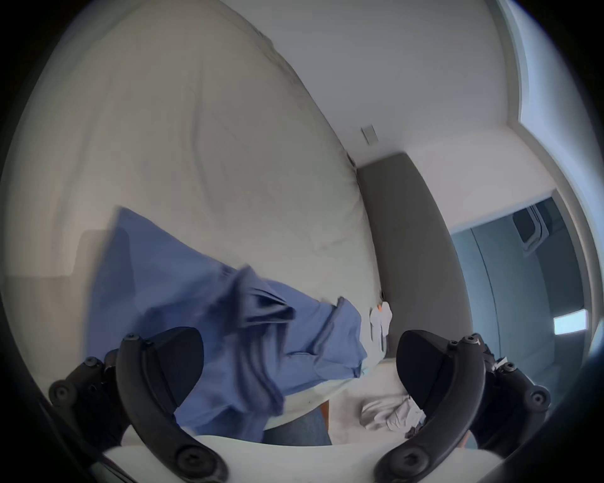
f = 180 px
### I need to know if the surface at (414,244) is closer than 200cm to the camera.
Yes.

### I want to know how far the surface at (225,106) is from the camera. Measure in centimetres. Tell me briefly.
Approximately 23cm.

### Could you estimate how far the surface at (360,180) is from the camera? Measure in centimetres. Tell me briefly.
It's roughly 142cm from the lens.

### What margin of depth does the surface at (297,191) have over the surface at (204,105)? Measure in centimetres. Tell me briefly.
The gap is 21cm.

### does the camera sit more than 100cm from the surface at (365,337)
No.

